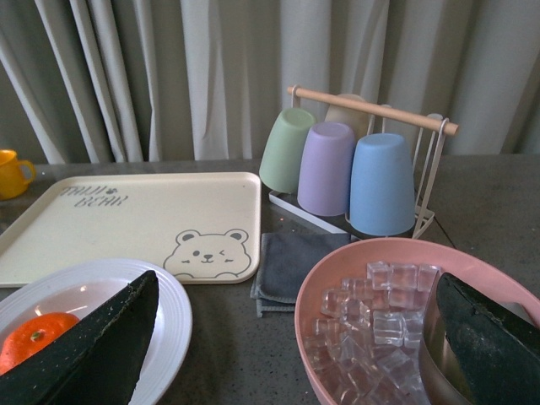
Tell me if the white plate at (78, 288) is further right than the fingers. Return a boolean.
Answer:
False
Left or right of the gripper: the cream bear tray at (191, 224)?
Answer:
Left
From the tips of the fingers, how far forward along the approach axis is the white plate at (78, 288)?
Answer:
20.0 centimeters
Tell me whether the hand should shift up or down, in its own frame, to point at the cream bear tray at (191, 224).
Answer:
Down
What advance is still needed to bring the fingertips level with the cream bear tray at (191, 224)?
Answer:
35.2 centimeters
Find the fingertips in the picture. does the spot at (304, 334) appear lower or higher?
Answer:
Lower
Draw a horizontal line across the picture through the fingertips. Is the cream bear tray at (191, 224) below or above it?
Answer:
Above
